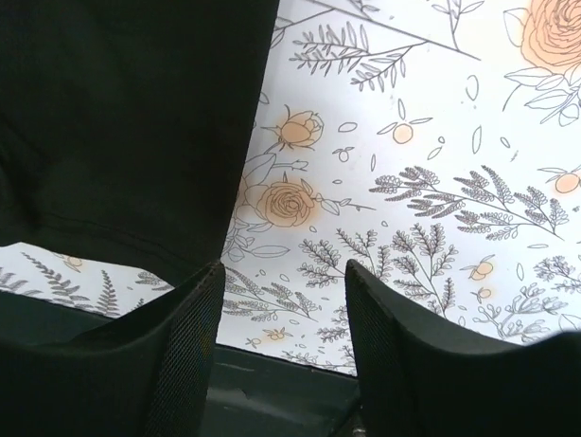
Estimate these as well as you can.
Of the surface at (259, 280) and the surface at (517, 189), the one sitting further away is the surface at (259, 280).
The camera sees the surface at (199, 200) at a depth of 0.182 m.
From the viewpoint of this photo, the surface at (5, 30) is 0.141 m away.
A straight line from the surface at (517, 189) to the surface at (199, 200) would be 0.158 m long.
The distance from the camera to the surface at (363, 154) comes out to 0.175 m.
